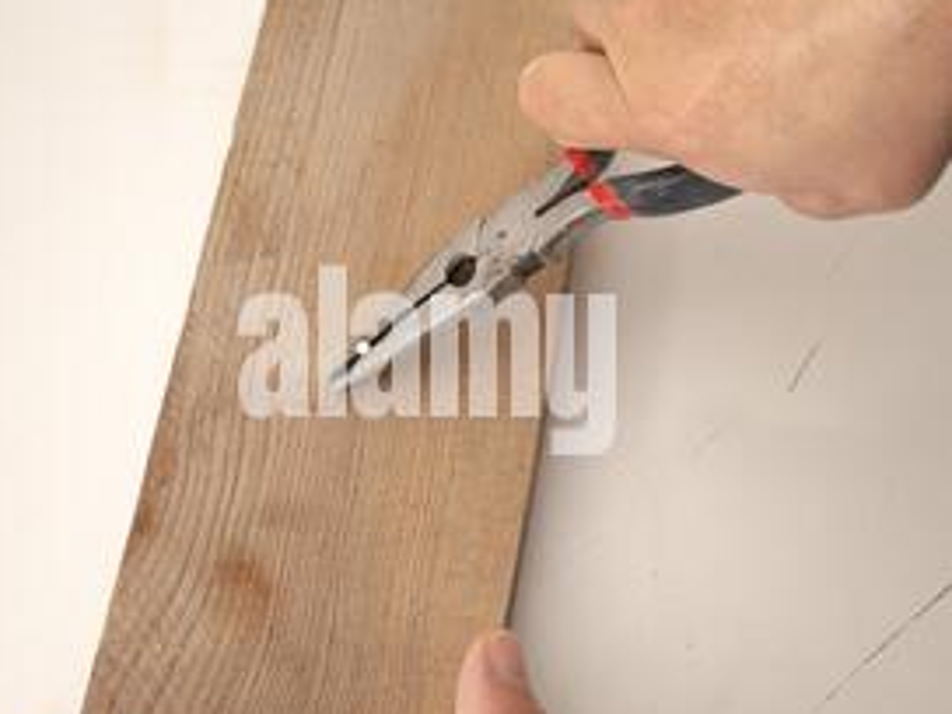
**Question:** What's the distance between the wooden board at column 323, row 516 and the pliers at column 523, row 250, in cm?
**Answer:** 7.9

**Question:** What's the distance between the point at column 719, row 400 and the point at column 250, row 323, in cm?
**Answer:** 11.7

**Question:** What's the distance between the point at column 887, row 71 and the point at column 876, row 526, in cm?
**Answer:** 12.1

